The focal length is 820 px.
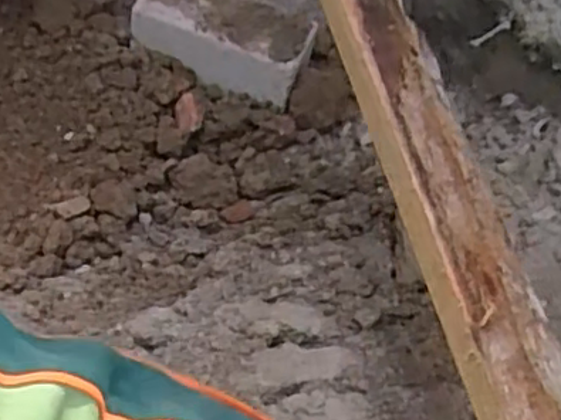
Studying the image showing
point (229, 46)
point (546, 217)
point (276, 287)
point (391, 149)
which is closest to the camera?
point (391, 149)

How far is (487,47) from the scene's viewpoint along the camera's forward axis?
0.909 metres

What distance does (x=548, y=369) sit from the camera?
17.71 inches

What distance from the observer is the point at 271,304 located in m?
0.652

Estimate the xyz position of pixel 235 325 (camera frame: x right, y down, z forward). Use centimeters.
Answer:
(-3.5, 8.9, 63.2)

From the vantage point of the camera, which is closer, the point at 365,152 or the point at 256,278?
the point at 256,278

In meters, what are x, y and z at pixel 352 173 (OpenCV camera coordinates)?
(0.075, -0.038, 0.879)

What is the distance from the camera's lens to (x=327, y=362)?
611 millimetres

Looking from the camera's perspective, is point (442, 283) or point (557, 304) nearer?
point (442, 283)

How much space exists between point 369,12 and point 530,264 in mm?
275

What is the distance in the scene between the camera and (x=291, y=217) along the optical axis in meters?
0.822

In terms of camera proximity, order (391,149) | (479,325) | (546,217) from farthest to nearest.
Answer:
(546,217) → (391,149) → (479,325)

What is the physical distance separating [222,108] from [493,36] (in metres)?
0.294

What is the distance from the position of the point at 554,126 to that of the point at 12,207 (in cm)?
52.2

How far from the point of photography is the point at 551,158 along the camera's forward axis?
787 millimetres

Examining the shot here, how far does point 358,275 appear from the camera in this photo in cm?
70.1

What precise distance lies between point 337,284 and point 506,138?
0.256 m

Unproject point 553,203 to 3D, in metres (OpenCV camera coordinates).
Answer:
(0.239, -0.005, 0.757)

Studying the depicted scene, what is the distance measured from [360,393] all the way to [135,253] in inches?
10.96

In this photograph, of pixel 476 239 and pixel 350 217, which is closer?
pixel 476 239

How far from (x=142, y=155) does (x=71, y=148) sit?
0.093m

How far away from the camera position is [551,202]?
0.759 metres

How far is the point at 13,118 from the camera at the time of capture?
870 millimetres
